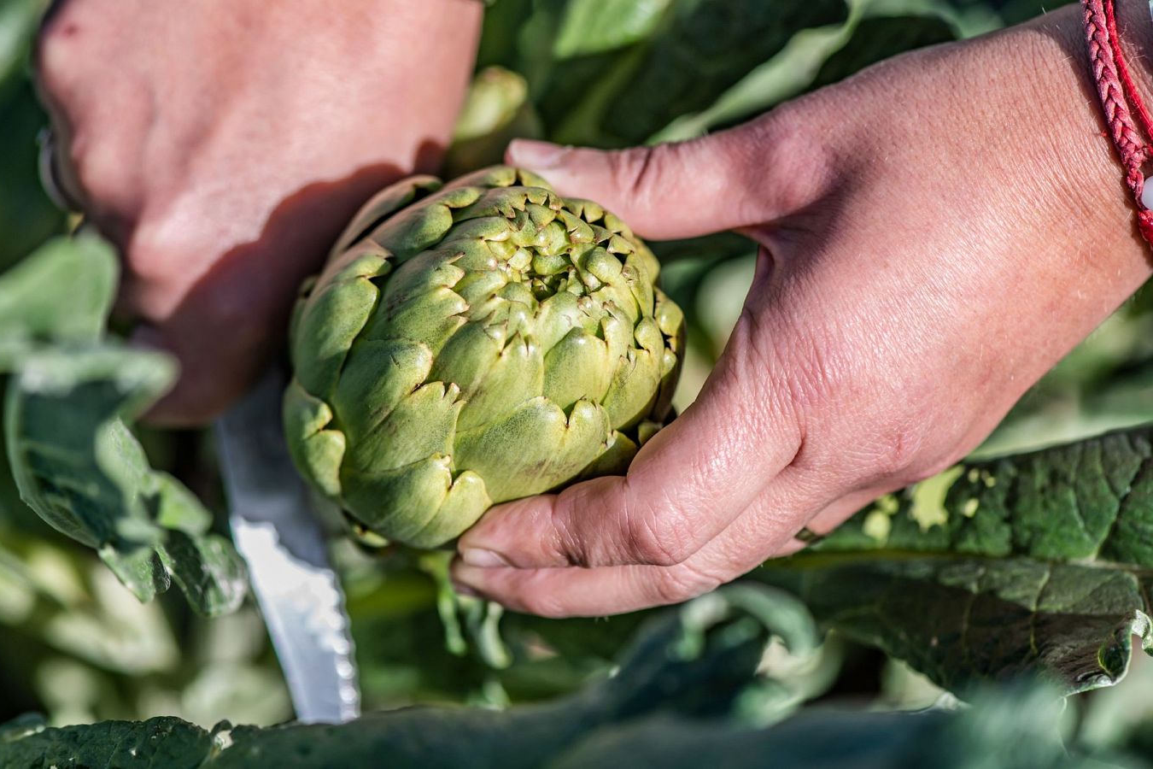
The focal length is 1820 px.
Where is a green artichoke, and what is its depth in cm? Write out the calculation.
Location: (476, 353)
Edges: (289, 449), (656, 261)
Span in the image = sqrt((656 - 289)**2 + (449 - 261)**2) = 412 px
Actual span ~ 8.1 cm
Distance from the camera = focal length * actual span / span in the image = 1820 * 8.1 / 412 = 35.8 cm
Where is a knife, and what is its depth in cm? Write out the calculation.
Location: (287, 559)
Edges: (243, 400), (333, 723)
Span in the image = sqrt((333 - 243)**2 + (723 - 400)**2) = 335 px
Actual span ~ 7.6 cm
Distance from the camera = focal length * actual span / span in the image = 1820 * 7.6 / 335 = 41.3 cm
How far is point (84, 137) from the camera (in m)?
0.417
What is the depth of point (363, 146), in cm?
41.7
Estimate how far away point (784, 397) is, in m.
0.360
